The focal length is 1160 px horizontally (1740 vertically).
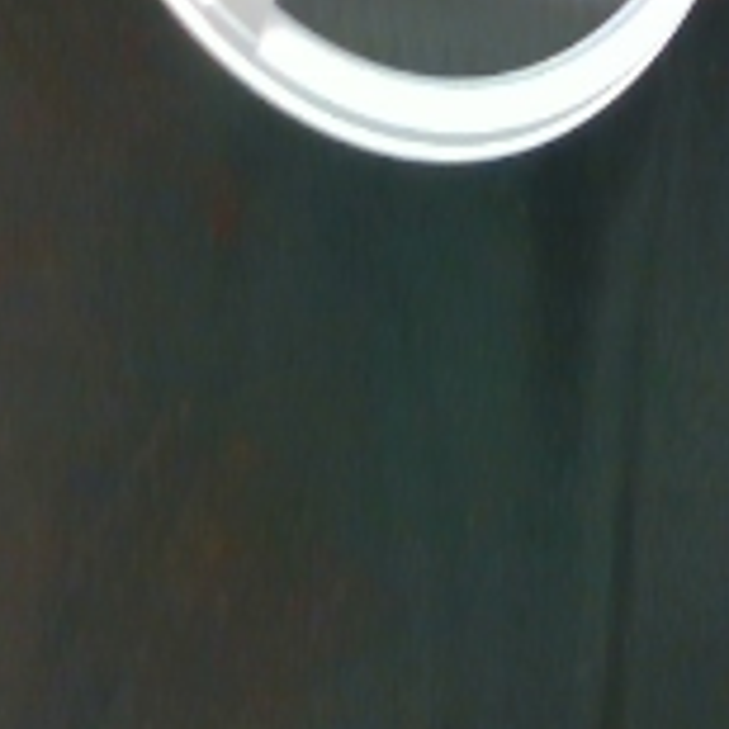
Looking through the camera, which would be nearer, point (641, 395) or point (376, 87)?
point (376, 87)

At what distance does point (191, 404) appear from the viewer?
1.394 feet

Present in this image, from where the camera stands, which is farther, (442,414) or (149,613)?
(442,414)

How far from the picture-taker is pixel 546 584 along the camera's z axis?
449 mm

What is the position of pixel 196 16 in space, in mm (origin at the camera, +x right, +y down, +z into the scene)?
(-60, -83, 420)

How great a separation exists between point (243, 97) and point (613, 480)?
0.574ft

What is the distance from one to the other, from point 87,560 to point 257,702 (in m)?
0.069

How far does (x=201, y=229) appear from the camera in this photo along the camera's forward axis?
0.429 metres

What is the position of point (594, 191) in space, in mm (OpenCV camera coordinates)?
(93, -47, 463)

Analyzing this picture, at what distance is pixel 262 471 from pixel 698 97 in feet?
0.681

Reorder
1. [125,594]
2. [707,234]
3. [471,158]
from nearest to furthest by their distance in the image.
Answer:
[125,594] < [471,158] < [707,234]

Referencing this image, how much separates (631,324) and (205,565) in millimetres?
180

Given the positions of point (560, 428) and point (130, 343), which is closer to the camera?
point (130, 343)

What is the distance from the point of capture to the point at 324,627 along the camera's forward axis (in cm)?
43.1

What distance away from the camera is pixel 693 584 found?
463 mm

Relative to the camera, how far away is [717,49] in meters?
0.479

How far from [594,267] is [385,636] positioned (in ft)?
0.423

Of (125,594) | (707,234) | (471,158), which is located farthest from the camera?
(707,234)

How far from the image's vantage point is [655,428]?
46.3cm

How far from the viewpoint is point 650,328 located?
46.5cm

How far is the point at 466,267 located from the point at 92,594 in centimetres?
15.9

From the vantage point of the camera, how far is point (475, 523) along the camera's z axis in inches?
17.52

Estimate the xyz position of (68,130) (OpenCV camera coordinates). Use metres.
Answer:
(-0.104, -0.055, 0.420)
